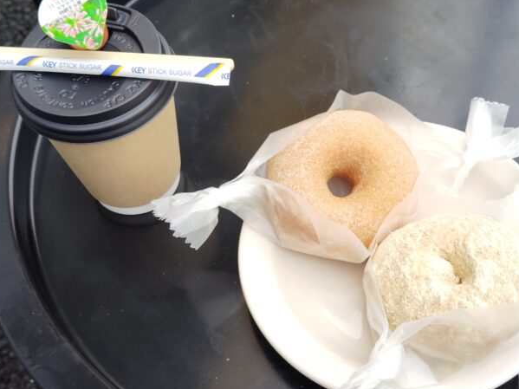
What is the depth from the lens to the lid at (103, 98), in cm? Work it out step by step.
Edge pixels: (32, 129), (164, 37)
Physical size parallel to the image plane ≈ 8.2 cm
Size in pixels = √((164 - 32)² + (129 - 37)²) = 161 px
Focal length ≈ 720 px
Distance = focal length × physical size / size in pixels = 720 × 8.2 / 161 = 36.7 cm
